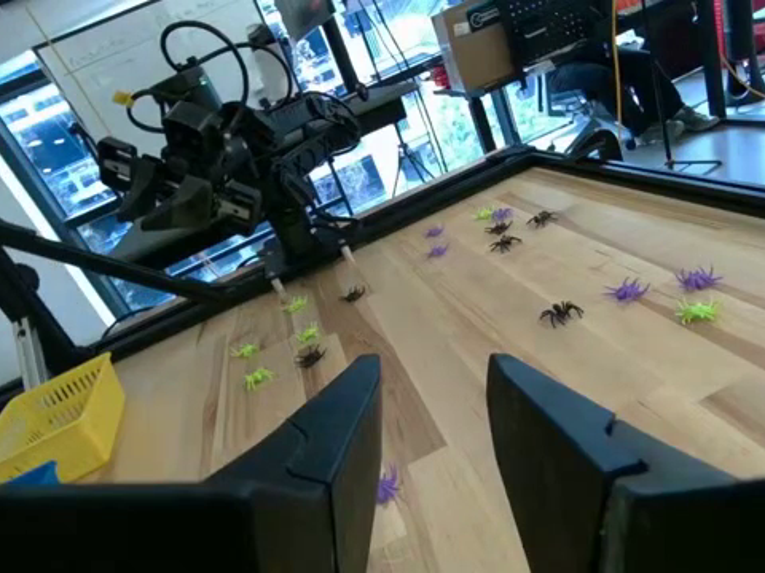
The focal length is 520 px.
<question>Wedging a spacer between the purple spider seen at x=698, y=279 and the black spider seen at x=558, y=312, should it be placed just right or left of the black spider seen at x=558, y=312 in the image? Answer in JSON.</question>
<answer>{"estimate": "right"}</answer>
<question>In image terms, which way, left or right, should the gripper shift to go from the purple spider seen at x=698, y=279 over to the black spider seen at x=558, y=312? Answer in JSON.</question>
<answer>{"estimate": "left"}</answer>
